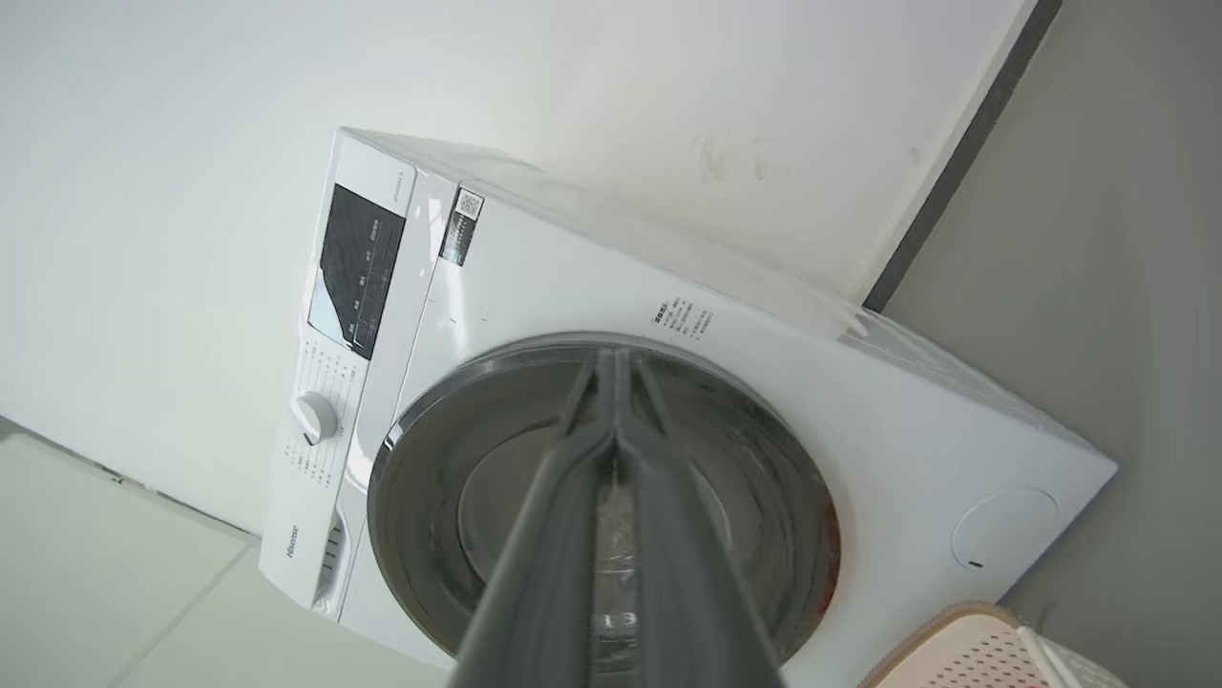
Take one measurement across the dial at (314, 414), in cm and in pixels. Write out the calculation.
Physical size ~ 5.5 cm
Edge pixels: (304, 393), (327, 438)
Size in pixels = sqrt((327 - 304)**2 + (438 - 393)**2) = 51 px
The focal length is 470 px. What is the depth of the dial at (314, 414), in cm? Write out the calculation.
Distance from the camera = focal length * physical size / size in pixels = 470 * 5.5 / 51 = 50.7 cm
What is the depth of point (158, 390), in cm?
130.0
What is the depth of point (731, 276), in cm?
54.6
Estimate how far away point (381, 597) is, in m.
0.594
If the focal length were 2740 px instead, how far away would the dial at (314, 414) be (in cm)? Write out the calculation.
Distance from the camera = focal length * physical size / size in pixels = 2740 * 5.5 / 51 = 295.5 cm
